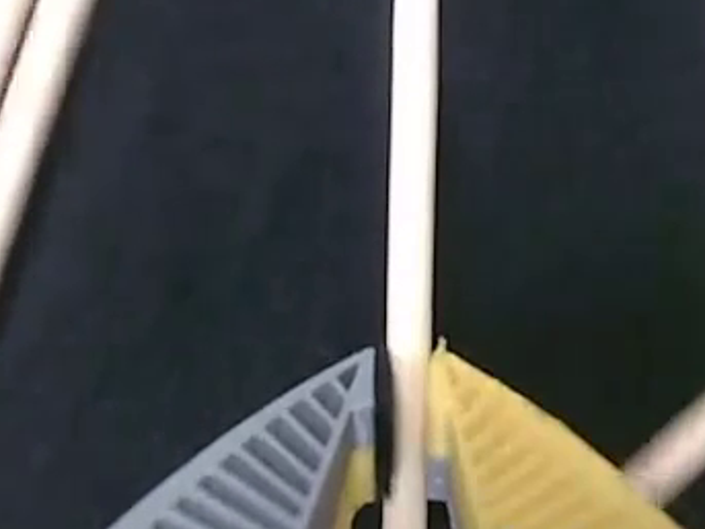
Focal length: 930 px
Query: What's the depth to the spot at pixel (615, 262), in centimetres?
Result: 11.8 cm
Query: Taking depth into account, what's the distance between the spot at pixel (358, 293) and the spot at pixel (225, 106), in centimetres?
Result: 2.9 cm
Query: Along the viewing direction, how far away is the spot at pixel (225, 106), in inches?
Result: 4.7 in
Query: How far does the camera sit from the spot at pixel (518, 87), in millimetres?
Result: 115 mm
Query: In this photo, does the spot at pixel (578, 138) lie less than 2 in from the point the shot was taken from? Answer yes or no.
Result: No
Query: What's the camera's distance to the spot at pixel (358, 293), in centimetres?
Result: 12.2 cm
